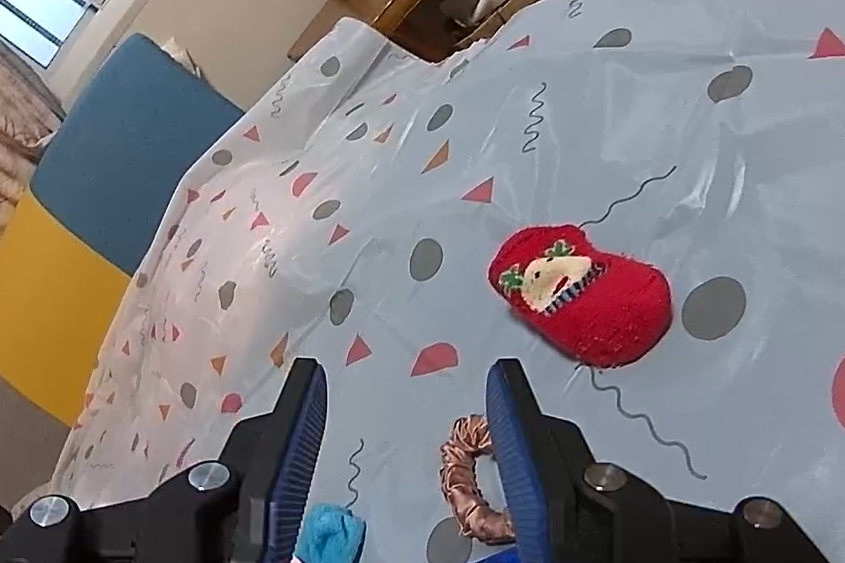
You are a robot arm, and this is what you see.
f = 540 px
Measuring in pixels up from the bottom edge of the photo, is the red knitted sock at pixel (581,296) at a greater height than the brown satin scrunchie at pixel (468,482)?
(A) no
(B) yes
(B) yes
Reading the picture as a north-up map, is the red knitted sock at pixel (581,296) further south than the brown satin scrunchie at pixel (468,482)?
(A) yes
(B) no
(B) no
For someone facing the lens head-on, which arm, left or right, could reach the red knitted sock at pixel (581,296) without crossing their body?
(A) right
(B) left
(B) left
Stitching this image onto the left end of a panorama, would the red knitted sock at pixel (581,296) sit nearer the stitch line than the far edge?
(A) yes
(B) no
(A) yes
